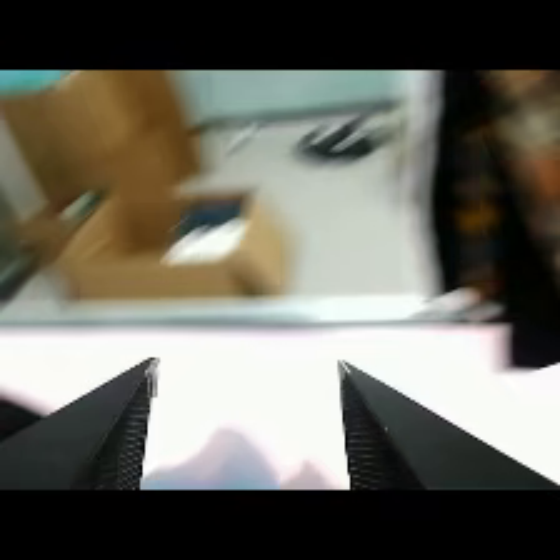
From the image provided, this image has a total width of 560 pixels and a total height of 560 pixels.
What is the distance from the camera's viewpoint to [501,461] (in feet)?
0.367

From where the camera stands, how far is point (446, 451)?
0.379ft

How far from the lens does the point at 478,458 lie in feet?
0.369
